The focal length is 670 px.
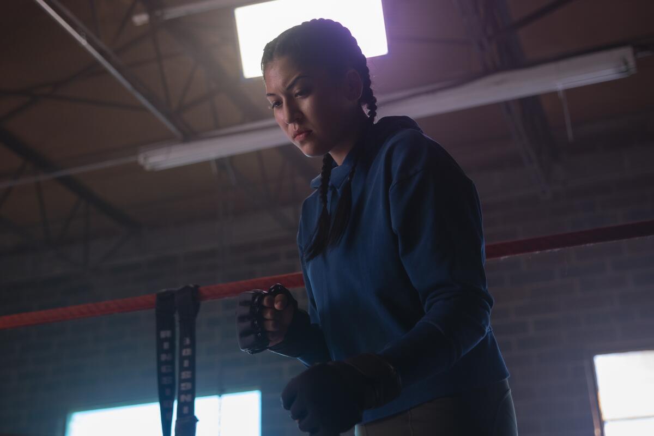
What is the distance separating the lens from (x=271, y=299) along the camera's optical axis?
37.6 inches

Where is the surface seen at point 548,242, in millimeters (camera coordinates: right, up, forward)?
(478, -53, 1441)

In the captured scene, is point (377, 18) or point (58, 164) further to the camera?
point (58, 164)

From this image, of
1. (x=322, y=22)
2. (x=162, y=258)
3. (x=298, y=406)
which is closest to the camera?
(x=298, y=406)

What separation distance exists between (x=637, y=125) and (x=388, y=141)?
534 centimetres

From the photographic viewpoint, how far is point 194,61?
15.3 ft

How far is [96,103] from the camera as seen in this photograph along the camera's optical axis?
200 inches

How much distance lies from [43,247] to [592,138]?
553 cm

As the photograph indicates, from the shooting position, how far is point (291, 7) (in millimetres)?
3967

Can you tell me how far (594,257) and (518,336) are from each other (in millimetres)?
905

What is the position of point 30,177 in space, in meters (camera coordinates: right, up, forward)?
(-2.55, 0.34, 5.75)

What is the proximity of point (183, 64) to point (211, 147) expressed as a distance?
75cm

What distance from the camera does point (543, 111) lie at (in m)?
5.29

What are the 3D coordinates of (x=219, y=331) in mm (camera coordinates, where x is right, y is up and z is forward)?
(-1060, -1125, 6617)

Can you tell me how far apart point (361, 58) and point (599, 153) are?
535cm

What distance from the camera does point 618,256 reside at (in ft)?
17.9

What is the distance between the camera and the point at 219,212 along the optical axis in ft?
20.0

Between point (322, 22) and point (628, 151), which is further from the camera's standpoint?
point (628, 151)

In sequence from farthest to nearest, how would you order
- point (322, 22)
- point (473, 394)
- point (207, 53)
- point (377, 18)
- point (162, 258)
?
point (162, 258)
point (207, 53)
point (377, 18)
point (322, 22)
point (473, 394)

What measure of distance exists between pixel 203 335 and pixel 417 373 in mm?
6238

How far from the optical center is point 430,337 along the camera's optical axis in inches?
26.5

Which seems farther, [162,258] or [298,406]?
[162,258]

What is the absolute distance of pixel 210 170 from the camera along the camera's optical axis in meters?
6.16
